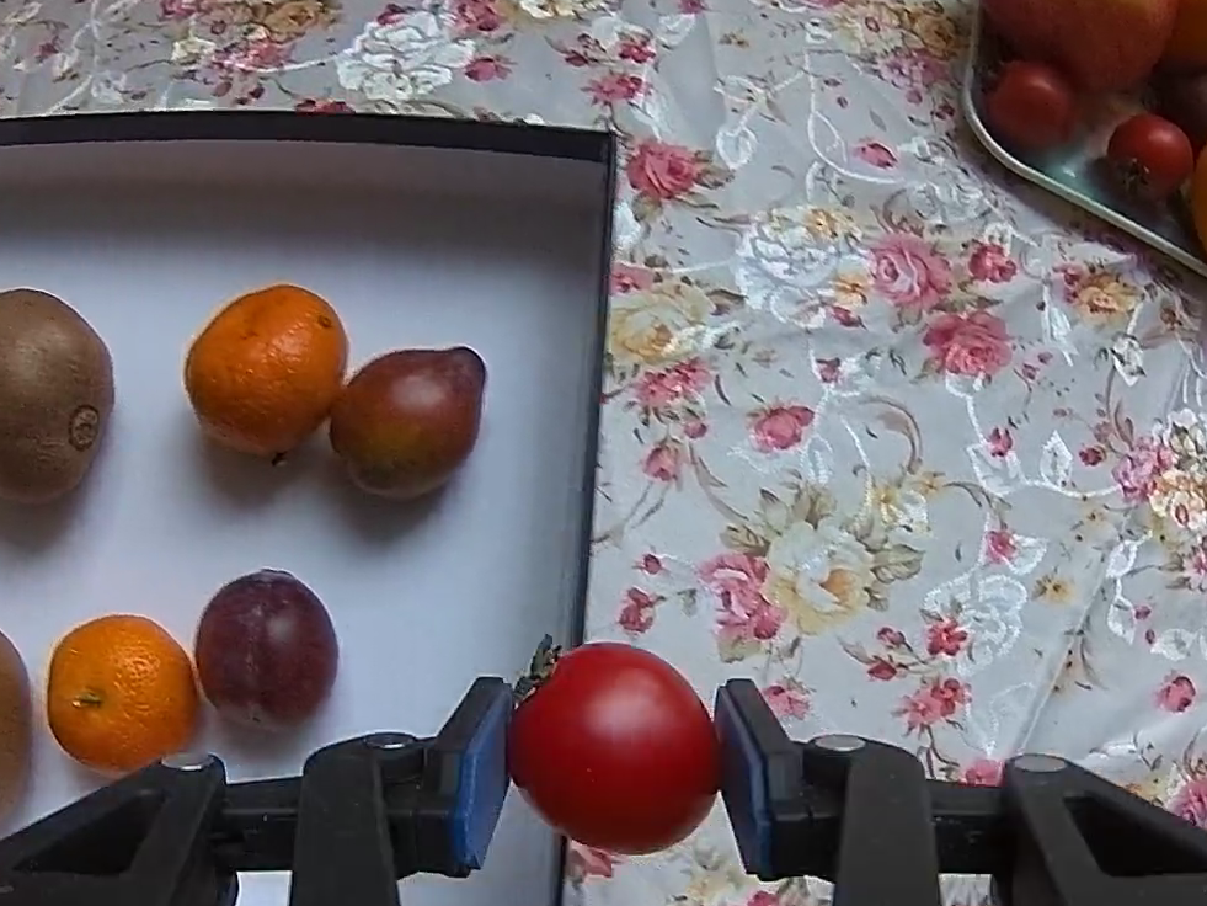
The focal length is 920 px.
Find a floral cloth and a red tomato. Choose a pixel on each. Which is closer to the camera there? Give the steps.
Floral cloth: at (950, 469), depth ≈ 25.4 cm
Red tomato: at (614, 752), depth ≈ 13.2 cm
Depths: 13.2 < 25.4
Closer: red tomato
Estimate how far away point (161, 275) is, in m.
0.240
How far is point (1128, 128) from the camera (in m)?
0.270
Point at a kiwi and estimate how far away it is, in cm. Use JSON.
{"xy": [27, 374], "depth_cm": 19.0}
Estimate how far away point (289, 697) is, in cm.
19.5
